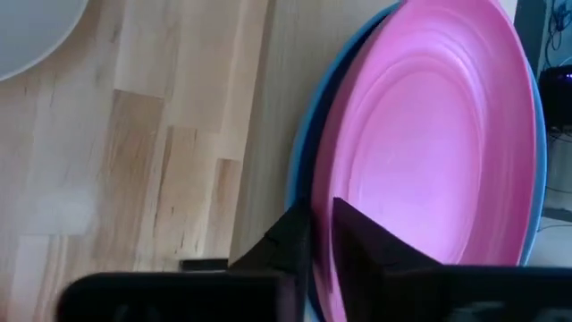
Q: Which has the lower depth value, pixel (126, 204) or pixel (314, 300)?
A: pixel (314, 300)
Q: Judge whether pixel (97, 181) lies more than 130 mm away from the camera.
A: yep
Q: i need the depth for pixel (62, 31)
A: 212 mm
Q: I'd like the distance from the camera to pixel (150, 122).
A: 244 mm
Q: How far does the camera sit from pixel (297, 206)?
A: 96 mm
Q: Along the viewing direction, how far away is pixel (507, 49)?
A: 164 mm
